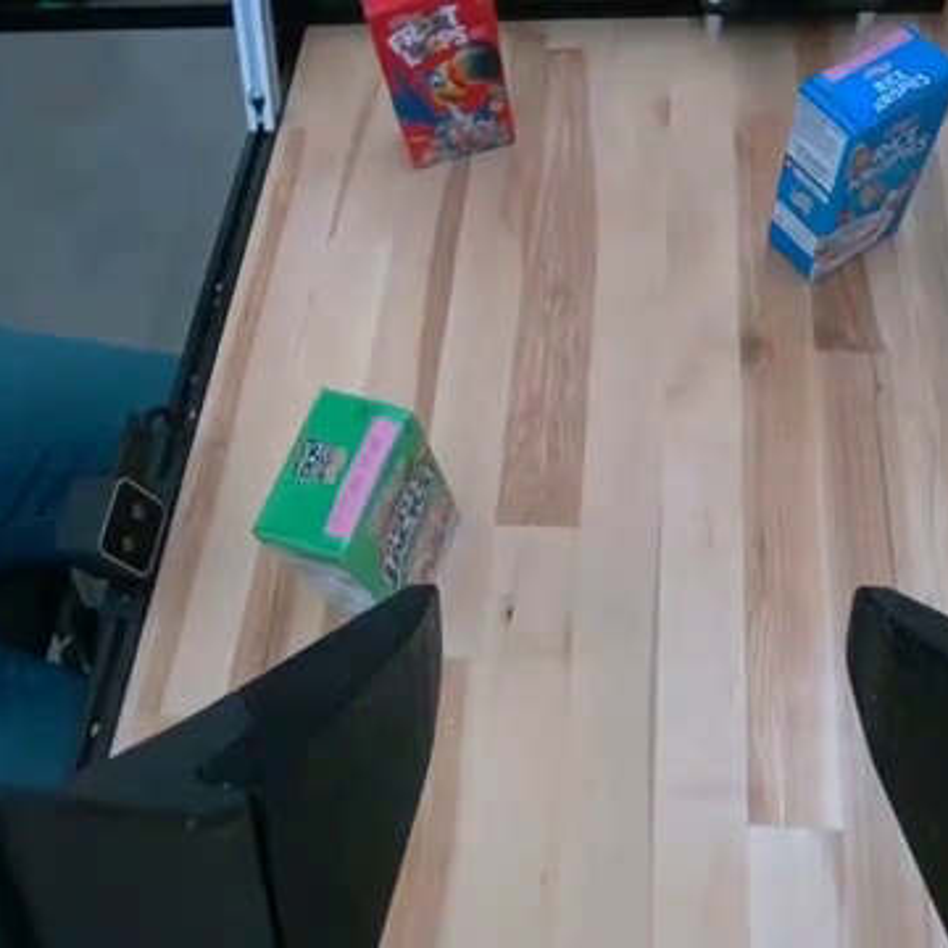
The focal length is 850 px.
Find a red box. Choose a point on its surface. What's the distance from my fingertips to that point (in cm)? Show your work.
Where the fingertips would meet: at (651, 625), depth ≈ 10.9 cm
Red box: at (422, 64), depth ≈ 51.4 cm
Ahead = object depth − fingertip depth = 51.4 − 10.9 = 40.5 cm
Right of the fingertips ≈ -10.0 cm
Down from the fingertips ≈ -27.3 cm
Distance = √(ahead² + right² + down²) = √(40.5² + (-10.0)² + (-27.3)²) = 49.9 cm
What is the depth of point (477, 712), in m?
0.426
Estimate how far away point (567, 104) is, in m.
0.605
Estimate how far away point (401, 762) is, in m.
0.088
